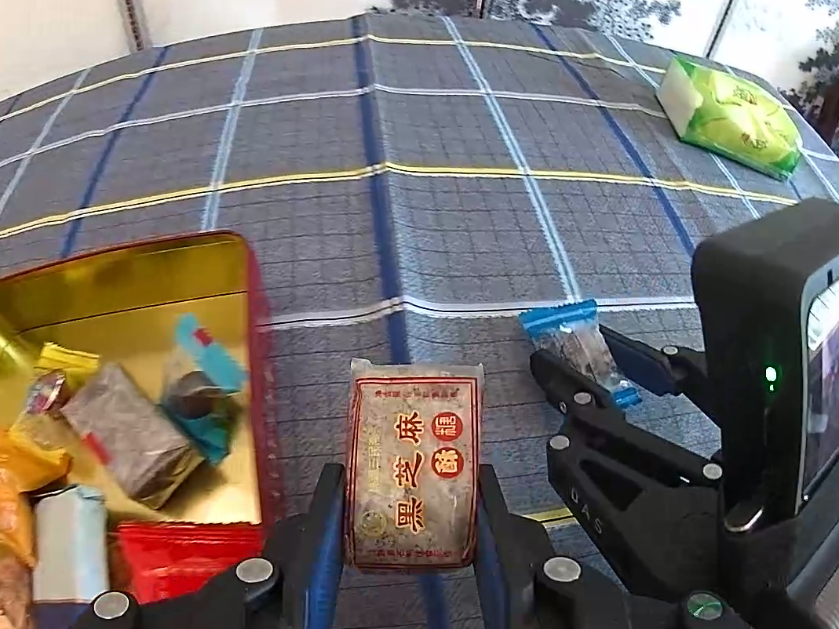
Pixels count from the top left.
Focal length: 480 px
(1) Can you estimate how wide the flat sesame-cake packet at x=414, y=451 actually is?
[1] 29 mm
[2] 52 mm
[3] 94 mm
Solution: 1
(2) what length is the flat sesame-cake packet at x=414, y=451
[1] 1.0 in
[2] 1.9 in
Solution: 2
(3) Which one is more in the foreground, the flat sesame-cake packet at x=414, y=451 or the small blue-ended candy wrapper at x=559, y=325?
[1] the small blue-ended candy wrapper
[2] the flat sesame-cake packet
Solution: 2
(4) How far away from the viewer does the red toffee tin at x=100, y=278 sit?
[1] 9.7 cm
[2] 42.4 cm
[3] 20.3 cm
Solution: 3
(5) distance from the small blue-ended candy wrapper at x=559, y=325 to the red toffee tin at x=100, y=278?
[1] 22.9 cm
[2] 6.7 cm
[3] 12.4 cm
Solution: 1
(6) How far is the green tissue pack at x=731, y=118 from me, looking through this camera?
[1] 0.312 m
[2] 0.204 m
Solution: 1
